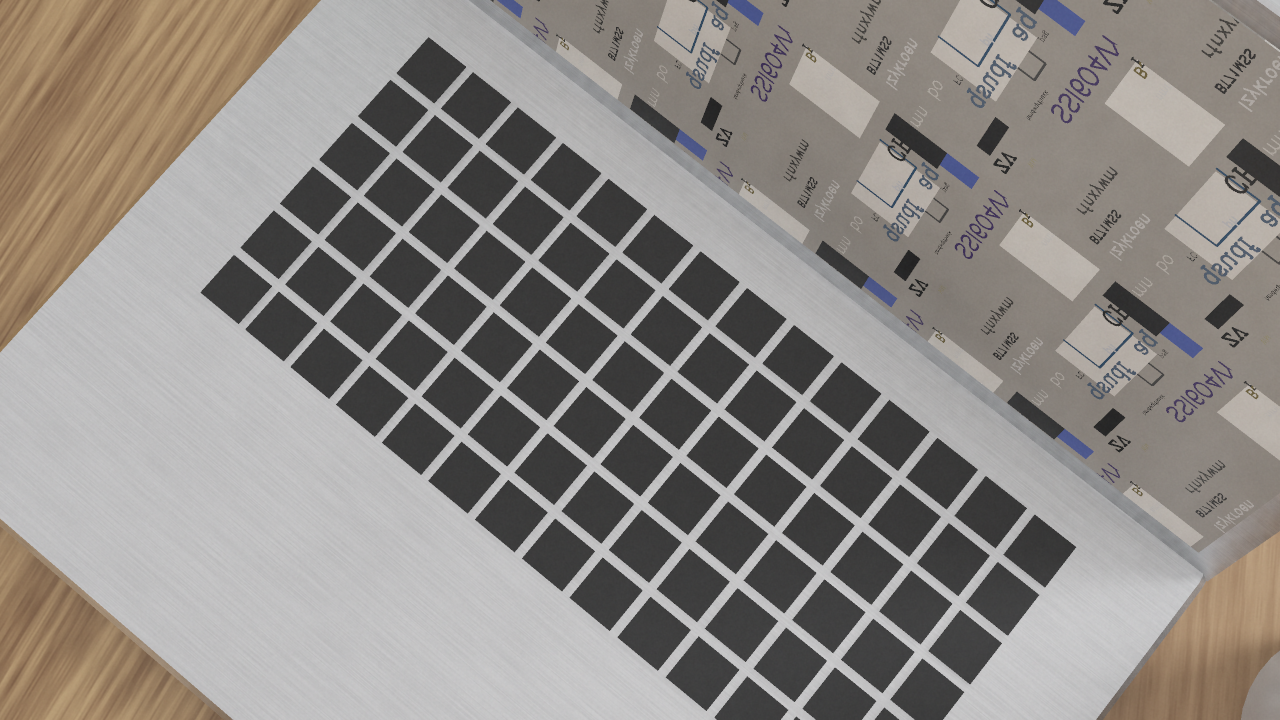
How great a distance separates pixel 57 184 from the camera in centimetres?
63.1

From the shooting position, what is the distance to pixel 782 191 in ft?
1.942

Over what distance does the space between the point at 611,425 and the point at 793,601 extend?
0.078 metres

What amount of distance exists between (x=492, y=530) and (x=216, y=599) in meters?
0.087

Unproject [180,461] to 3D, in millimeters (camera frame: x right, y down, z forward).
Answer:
(-143, 32, 599)

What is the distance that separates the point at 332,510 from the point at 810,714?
0.523 ft

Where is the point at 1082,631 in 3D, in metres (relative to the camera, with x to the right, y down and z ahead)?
(0.135, 0.083, 0.589)

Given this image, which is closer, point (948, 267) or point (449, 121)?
point (948, 267)

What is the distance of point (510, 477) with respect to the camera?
59.9 centimetres

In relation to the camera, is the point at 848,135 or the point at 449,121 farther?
the point at 449,121

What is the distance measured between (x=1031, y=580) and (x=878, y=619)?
0.160ft

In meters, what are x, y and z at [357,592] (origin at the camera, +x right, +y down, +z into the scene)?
(-0.087, 0.071, 0.591)

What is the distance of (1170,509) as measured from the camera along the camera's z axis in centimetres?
57.9

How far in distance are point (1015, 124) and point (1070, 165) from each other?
1.8 centimetres

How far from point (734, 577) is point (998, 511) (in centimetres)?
8.4

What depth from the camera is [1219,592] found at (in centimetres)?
60.4

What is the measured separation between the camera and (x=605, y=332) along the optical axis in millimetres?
607

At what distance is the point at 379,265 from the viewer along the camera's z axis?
0.612 m

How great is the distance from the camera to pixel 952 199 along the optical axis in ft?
1.772

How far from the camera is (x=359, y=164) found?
0.619m
